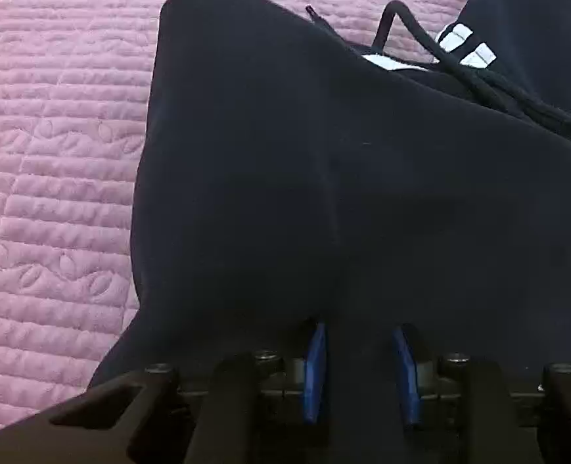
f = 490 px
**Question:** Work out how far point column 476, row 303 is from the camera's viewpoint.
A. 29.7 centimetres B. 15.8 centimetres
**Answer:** B. 15.8 centimetres

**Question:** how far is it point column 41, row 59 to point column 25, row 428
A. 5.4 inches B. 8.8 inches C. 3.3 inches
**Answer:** B. 8.8 inches

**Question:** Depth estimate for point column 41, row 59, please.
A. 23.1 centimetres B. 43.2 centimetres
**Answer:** A. 23.1 centimetres

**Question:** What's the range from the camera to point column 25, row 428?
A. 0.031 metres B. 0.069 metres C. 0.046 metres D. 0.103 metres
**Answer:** B. 0.069 metres

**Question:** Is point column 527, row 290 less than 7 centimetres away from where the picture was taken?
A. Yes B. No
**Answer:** B. No

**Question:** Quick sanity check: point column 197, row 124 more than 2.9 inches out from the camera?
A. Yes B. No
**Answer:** A. Yes

